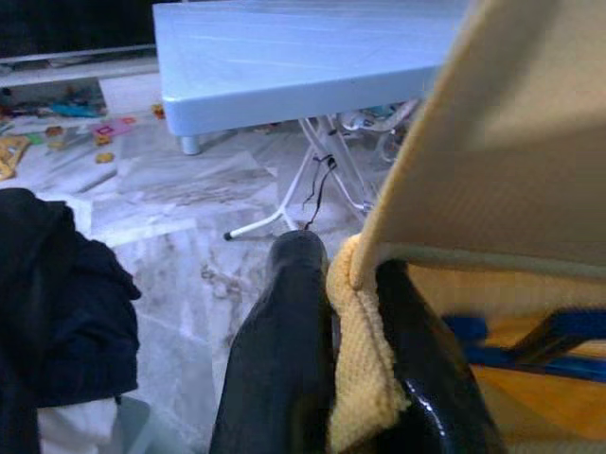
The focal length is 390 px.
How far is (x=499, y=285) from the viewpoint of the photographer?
0.310 feet

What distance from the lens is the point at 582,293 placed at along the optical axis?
0.096 m

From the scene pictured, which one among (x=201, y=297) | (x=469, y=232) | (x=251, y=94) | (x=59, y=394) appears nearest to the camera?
(x=469, y=232)

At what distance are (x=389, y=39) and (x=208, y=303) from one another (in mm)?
814

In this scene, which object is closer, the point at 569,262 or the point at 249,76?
the point at 569,262

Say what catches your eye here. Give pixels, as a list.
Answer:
- yellow fabric (360,379)

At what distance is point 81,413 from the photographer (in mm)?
309

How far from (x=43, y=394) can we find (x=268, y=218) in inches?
39.90

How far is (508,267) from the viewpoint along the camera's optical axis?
81mm

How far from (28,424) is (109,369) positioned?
0.236ft

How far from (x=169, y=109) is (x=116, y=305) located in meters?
0.206

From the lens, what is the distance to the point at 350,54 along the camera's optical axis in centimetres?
50.8

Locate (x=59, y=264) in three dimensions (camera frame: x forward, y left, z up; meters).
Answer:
(0.343, 0.222, -0.036)

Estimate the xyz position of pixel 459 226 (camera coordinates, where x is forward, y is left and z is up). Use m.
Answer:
(0.076, -0.030, -0.001)

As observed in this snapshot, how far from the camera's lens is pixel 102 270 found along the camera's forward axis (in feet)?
1.268

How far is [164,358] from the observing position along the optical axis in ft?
3.111

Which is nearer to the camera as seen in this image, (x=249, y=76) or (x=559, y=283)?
(x=559, y=283)

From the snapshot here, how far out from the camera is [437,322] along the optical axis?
6.0 cm
